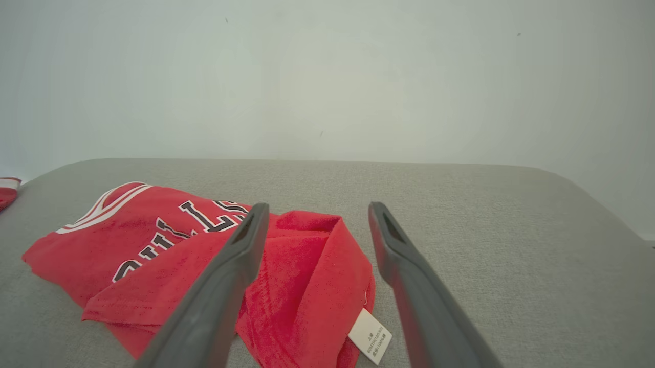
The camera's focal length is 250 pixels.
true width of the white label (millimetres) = 31
